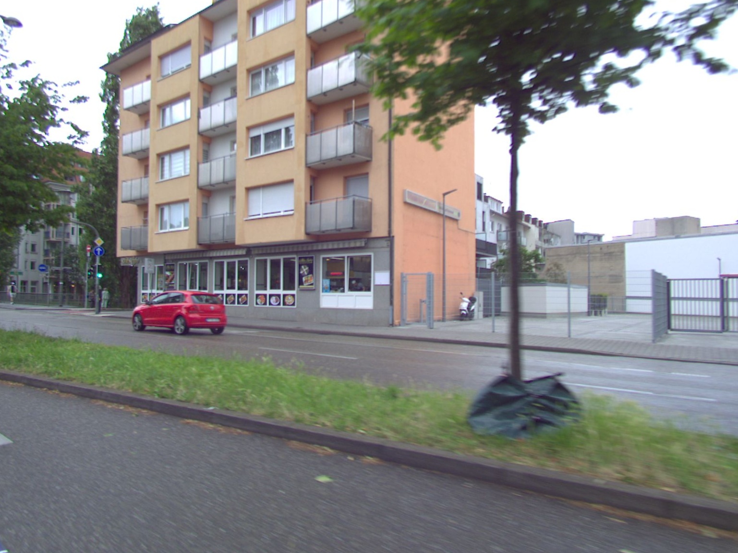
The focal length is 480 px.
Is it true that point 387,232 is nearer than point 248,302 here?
Yes

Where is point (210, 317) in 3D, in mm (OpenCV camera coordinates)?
(-4894, 1221, 14489)

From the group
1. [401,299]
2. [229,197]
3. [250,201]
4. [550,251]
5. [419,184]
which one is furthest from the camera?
[550,251]

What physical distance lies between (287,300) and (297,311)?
0.88 meters

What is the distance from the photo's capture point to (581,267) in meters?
65.8

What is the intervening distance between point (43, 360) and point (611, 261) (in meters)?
65.9

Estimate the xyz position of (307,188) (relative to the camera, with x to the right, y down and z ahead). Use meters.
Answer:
(-2.74, -3.80, 21.03)

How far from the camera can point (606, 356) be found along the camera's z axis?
505 inches

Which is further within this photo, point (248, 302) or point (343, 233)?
point (248, 302)

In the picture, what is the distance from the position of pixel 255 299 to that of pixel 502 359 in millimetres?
15551

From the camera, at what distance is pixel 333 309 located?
2113 centimetres

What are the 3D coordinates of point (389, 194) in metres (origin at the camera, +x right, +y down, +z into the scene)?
(0.82, -3.23, 19.51)

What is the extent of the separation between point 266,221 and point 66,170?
10160mm

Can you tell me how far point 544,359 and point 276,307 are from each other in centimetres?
1436

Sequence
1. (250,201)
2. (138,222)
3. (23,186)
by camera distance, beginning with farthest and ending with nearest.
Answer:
(138,222), (250,201), (23,186)

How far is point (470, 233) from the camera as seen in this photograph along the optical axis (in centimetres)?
2682

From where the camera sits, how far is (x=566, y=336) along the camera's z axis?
16175 mm

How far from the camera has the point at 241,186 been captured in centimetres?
2312

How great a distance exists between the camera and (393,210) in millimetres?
19461

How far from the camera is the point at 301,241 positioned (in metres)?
20.8

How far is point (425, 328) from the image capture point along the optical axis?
19264 mm

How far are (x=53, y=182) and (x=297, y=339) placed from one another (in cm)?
841

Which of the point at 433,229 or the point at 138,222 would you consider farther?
the point at 138,222
